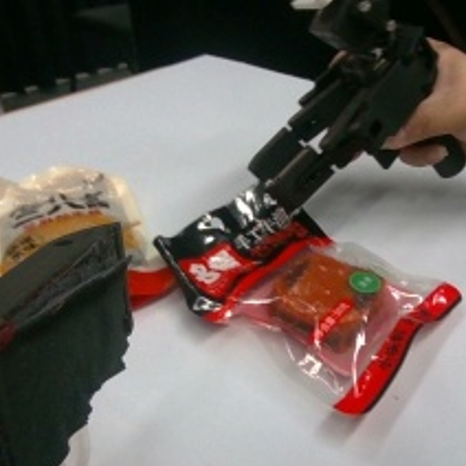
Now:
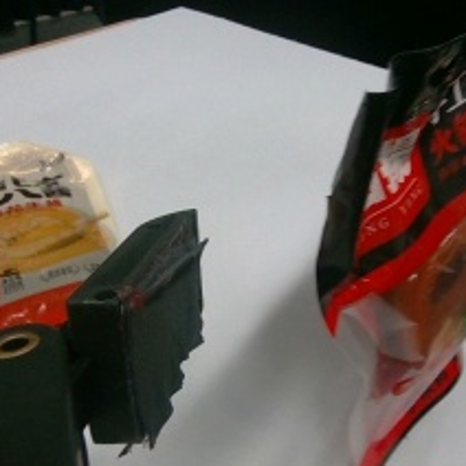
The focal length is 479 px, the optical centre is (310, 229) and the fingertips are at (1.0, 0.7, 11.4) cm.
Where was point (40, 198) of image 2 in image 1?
[83, 209]
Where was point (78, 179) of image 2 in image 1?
[115, 194]
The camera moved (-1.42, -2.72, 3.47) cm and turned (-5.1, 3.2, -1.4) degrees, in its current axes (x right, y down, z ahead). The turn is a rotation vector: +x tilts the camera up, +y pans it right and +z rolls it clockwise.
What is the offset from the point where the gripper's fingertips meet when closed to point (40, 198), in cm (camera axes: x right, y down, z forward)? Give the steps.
In image 1: (83, 209)
Lens distortion: small
Corrected for the turn = (83, 209) rotated by (5.1, -3.2, 1.4) degrees = (48, 159)
Shift in y = 159 - 198 = -39 px
Pixels from centre = 159 - 229 = -70 px
Depth = (focal length × move down - pixels from centre × move ahead) / shift = (479 × (-2.72) - (-70) × 3.47) / (-39) = (-1302.88 - (-242.9)) / (-39) = -1059.98 / (-39) = 27.2 cm
Right of the camera = (x - centre x) × depth / focal length = (40 - 310) × 27.2 / 479 = -15.3 cm
Down from the camera = (y - centre y) × depth / focal length = (198 - 229) × 27.2 / 479 = -1.8 cm
Offset = (right, down, depth) - fingertips = (-15.3, -1.8, 27.2) - (1.0, 0.7, 11.4) = (-16.3, -2.5, 15.8) cm
Is that point where the fingertips would close? no
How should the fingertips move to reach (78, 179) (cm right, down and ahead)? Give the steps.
In image 1: (115, 194)
Lens distortion: small
Corrected for the turn = (115, 194) rotated by (5.1, -3.2, 1.4) degrees = (82, 144)
Shift in y = 144 - 179 = -35 px
Pixels from centre = 144 - 229 = -85 px
Depth = (focal length × move down - pixels from centre × move ahead) / shift = (479 × (-2.72) - (-85) × 3.47) / (-35) = (-1302.88 - (-294.95)) / (-35) = -1007.93 / (-35) = 28.8 cm
Right of the camera = (x - centre x) × depth / focal length = (78 - 310) × 28.8 / 479 = -13.9 cm
Down from the camera = (y - centre y) × depth / focal length = (179 - 229) × 28.8 / 479 = -3.0 cm
Offset = (right, down, depth) - fingertips = (-13.9, -3.0, 28.8) - (1.0, 0.7, 11.4) = (-14.9, -3.7, 17.4) cm
Is that point where the fingertips would close? no
